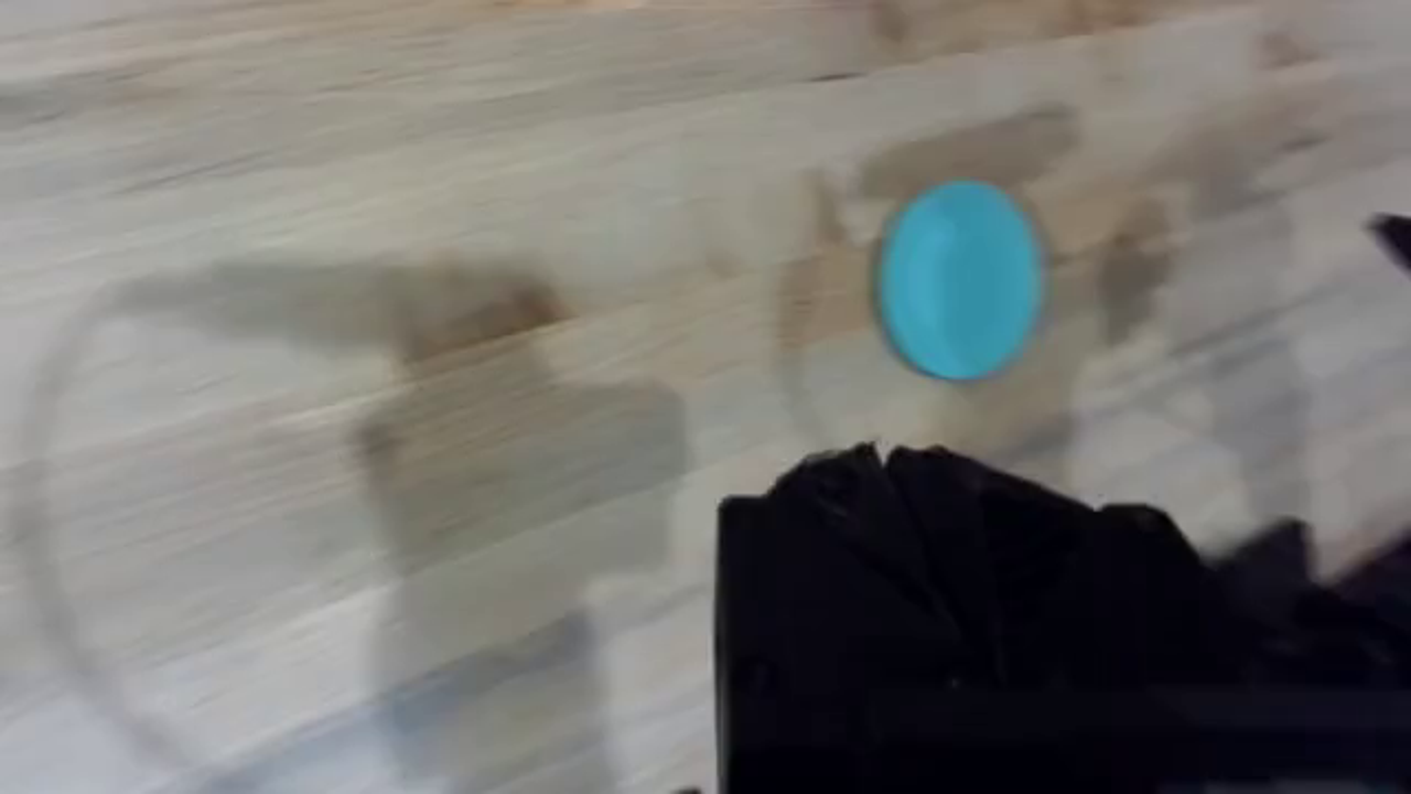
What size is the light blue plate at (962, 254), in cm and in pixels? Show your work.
Actual size ≈ 11.4 cm
Opposite edges: (960, 181), (960, 378)
Apparent size = 378 - 181 = 197 px
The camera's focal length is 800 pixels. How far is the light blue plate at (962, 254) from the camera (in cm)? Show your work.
Distance = focal length * actual size / apparent size = 800 * 11.4 / 197 = 46.3 cm
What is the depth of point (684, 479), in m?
0.416
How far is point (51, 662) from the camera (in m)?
0.311
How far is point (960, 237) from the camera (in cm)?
47.0
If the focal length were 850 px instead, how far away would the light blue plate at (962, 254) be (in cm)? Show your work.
Distance = focal length * actual size / apparent size = 850 * 11.4 / 197 = 49.2 cm
